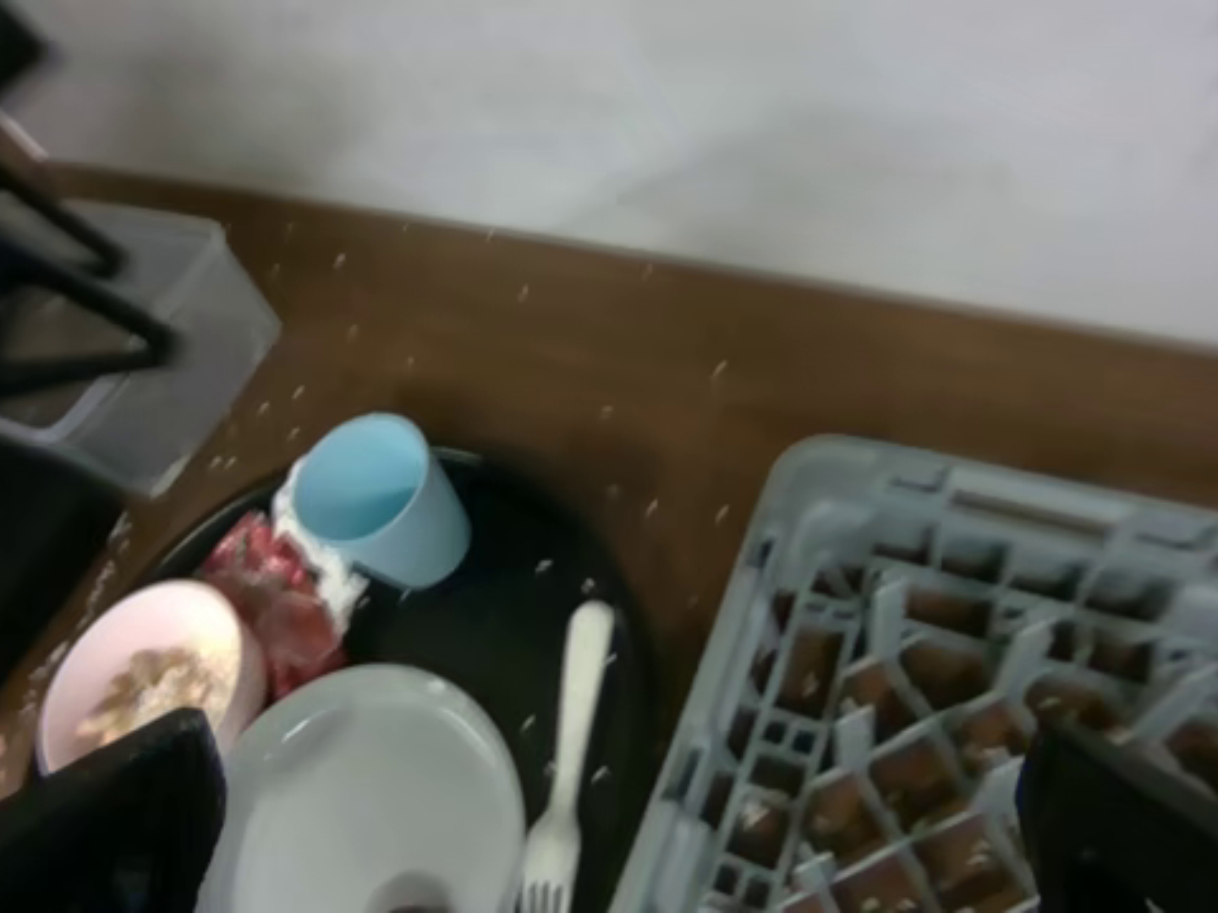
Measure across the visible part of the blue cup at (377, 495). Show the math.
Actual span ≈ 10.1 cm
Edges: (323, 441), (452, 570)
Apparent span = √((452 - 323)² + (570 - 441)²) = 182 px
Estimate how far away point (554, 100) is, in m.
0.515
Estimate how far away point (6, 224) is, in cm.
35.9
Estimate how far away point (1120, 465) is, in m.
0.423
